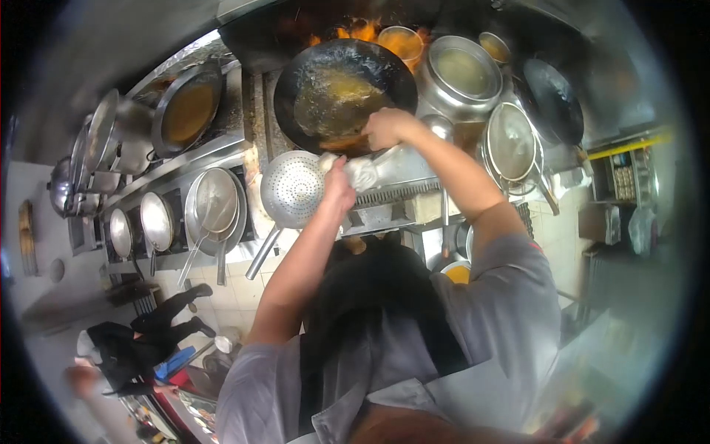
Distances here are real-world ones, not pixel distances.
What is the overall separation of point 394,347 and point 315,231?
0.285 meters

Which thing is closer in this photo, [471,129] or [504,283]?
[504,283]

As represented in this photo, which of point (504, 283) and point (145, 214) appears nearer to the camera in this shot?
point (504, 283)

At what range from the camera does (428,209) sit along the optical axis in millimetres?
717

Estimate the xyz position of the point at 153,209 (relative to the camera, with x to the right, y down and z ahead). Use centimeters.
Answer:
(-86.2, -1.0, 75.0)

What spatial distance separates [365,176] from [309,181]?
0.959 feet

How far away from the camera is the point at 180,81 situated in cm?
62.8

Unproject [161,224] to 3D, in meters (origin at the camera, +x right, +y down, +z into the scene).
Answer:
(-0.837, 0.058, 0.780)

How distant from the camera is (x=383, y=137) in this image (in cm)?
42.8

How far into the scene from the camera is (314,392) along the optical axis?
7.20 inches

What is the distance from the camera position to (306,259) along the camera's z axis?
421 mm

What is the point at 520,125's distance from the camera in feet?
1.736

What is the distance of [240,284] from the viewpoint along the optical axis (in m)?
1.482

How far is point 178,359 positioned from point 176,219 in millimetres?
1050

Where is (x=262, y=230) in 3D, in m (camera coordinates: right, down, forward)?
(-0.293, 0.065, 0.762)

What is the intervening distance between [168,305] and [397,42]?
7.937ft

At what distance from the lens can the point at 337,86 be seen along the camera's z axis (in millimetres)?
690

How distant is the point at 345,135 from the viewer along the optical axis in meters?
0.646

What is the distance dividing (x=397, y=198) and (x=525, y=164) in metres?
0.480

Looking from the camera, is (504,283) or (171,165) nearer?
(504,283)

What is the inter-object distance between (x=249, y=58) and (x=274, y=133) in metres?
0.359
